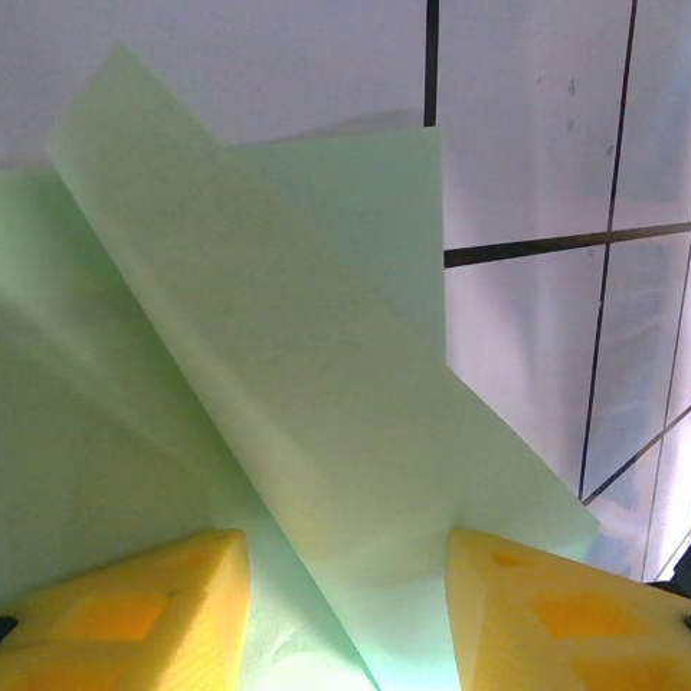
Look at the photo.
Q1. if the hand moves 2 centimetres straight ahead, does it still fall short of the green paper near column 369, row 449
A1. no

